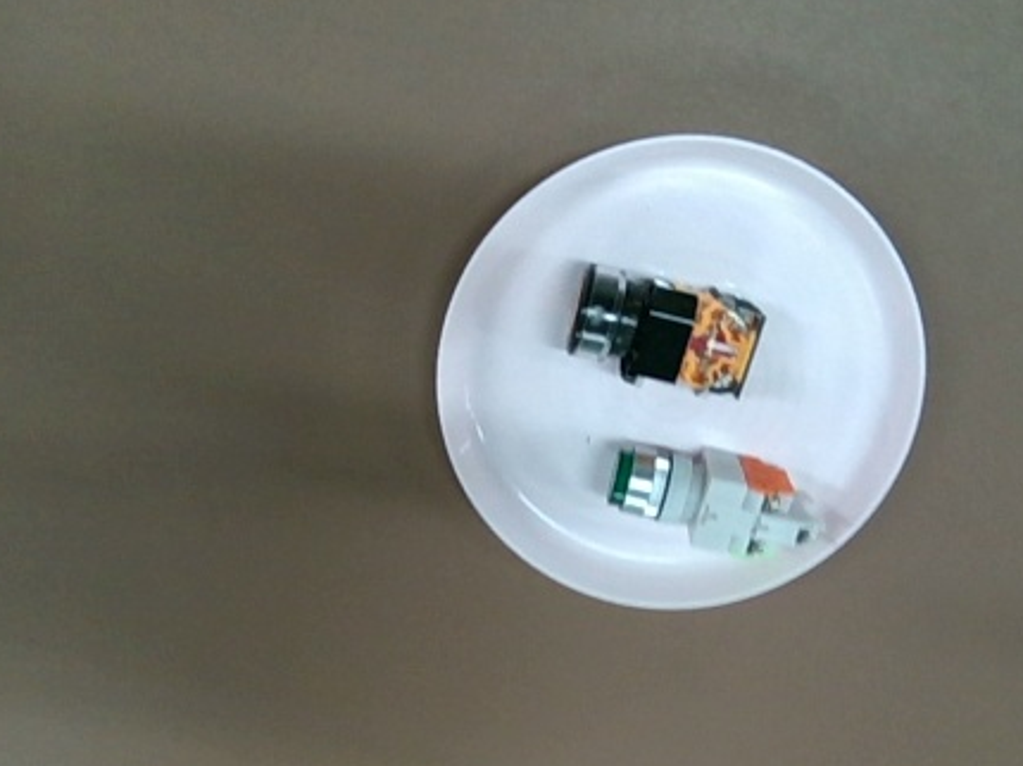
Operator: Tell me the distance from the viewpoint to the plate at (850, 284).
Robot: In camera coordinates, the plate at (850, 284) has a depth of 0.340 metres.
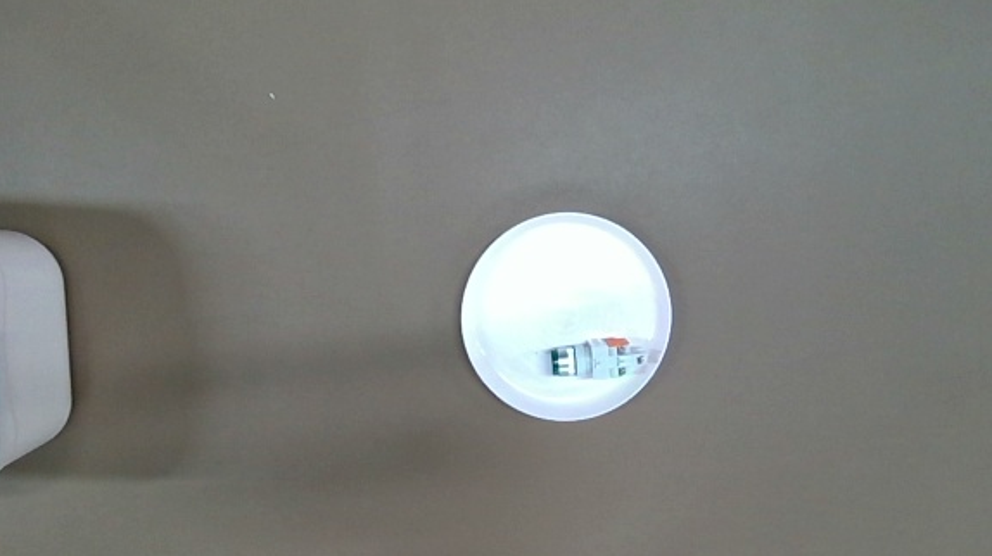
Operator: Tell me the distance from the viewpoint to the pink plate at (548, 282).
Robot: In camera coordinates, the pink plate at (548, 282) has a depth of 0.596 metres.
